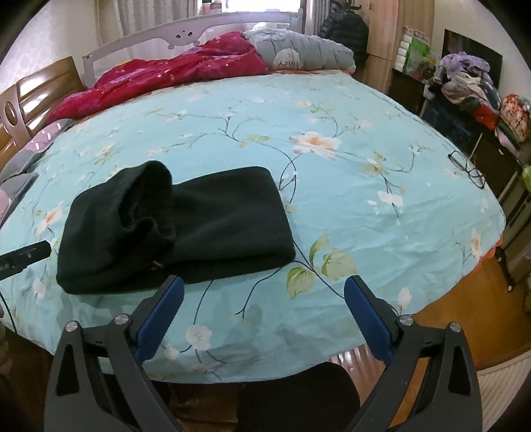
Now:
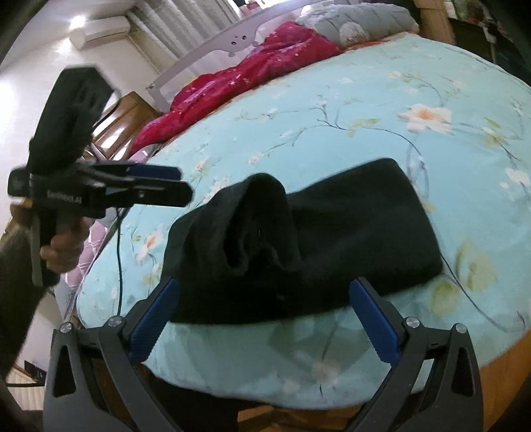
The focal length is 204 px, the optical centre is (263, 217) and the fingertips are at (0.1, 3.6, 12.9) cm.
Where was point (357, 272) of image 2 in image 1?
[219, 251]
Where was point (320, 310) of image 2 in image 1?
[189, 280]
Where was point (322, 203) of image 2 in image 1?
[199, 194]
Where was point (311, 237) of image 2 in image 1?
[185, 219]
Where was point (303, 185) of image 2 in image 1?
[186, 180]
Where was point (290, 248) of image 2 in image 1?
[168, 223]
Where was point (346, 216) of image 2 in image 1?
[217, 207]
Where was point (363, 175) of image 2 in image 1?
[237, 177]
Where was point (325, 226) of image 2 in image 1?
[196, 211]
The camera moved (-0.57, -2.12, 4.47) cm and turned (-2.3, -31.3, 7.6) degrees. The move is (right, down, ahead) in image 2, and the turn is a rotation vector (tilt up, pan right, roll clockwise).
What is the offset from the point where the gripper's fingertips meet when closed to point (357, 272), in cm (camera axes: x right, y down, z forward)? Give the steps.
In image 1: (219, 251)
Lens distortion: too large to triangulate
Depth: about 14.0 cm
Right of the camera: about 7.2 cm
Down from the camera: about 4.3 cm
Offset = (right, down, depth) - fingertips = (7.2, 4.3, 14.0) - (0.1, 3.6, 12.9) = (7.1, 0.7, 1.1) cm
Would the fingertips close on that exact spot? no
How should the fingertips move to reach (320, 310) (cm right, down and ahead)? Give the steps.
In image 1: (189, 280)
Lens distortion: too large to triangulate
Depth: about 15.7 cm
Right of the camera: about 4.9 cm
Down from the camera: about 8.0 cm
Offset = (right, down, depth) - fingertips = (4.9, 8.0, 15.7) - (0.1, 3.6, 12.9) = (4.8, 4.4, 2.8) cm
Would the fingertips close on that exact spot? no
